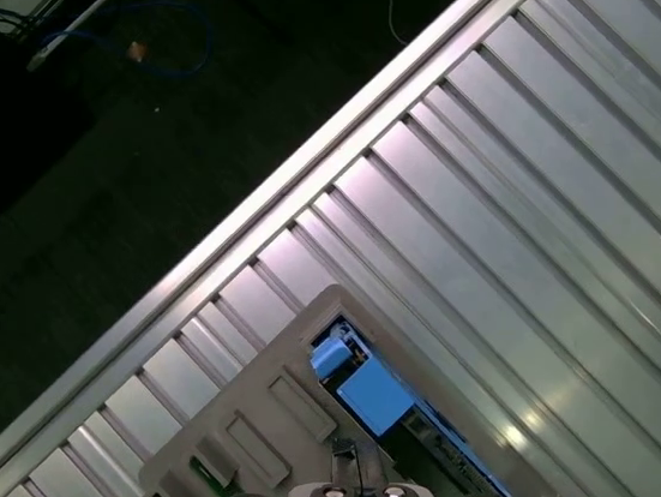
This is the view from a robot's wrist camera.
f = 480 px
1. What distance is the spot at pixel (616, 184) from the camera at? Roughly is fine.
around 0.36 m
2. Depth to the disk at (366, 390), please. Roughly is fine.
around 0.19 m
3. Depth of the spot at pixel (368, 247) from the viewer? Roughly is fine.
around 0.36 m
4. depth from camera for the spot at pixel (479, 275)
Roughly is fine.
around 0.35 m
5. Is the spot at pixel (59, 213) or the spot at pixel (552, 3) the nearer one?
the spot at pixel (552, 3)
6. Checking: how far is the spot at pixel (403, 135) from my camera right now? Roughly is fine.
around 0.36 m
7. Compute the depth of the spot at pixel (566, 319) in camera coordinates. Roughly is fine.
around 0.35 m
8. Estimate the true distance between the spot at pixel (616, 184) and the disk at (366, 390). Roughly is fine.
around 0.28 m
